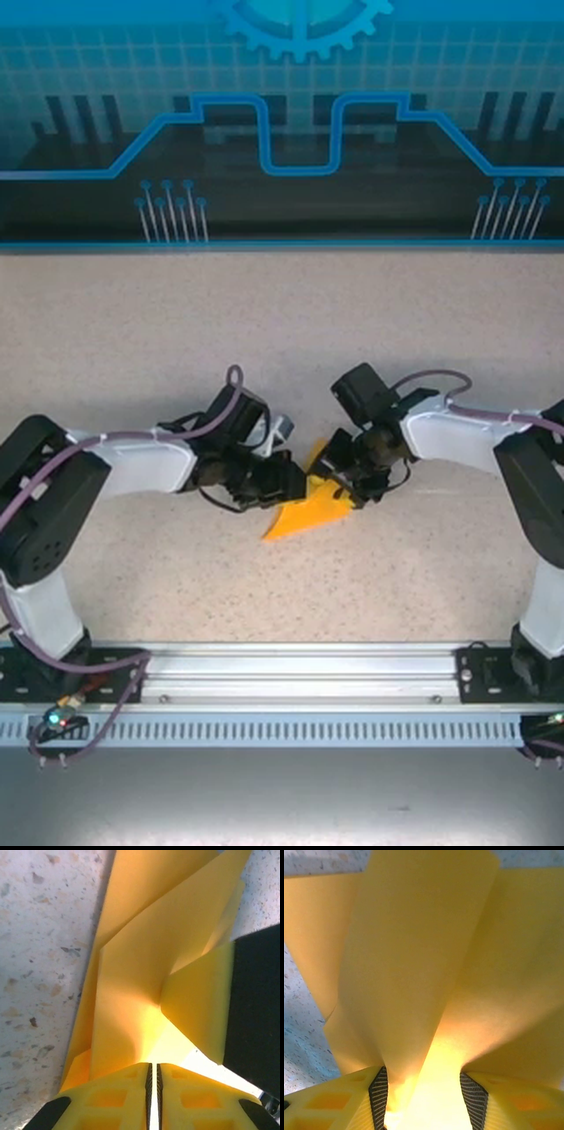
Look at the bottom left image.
Where along the depth axis is the paper at (140, 967), counting from the camera (millimetres)?
91 mm
Where along the depth axis is the spot at (69, 1121), counting from the camera (millimetres)?
54 mm
Where along the depth axis is the spot at (143, 1077), counting from the camera (millimetres)?
75 mm
Where along the depth axis is the spot at (10, 1106), counting from the camera (millimetres)?
77 mm
Where along the depth axis is the spot at (220, 1042), counting from the camera (millimetres)?
64 mm
Where along the depth axis is the spot at (111, 994), counting from the camera (millimetres)?
86 mm
Give the 3D distance separating the spot at (220, 1042) and the spot at (143, 1077). In millimetres, please.
28 mm
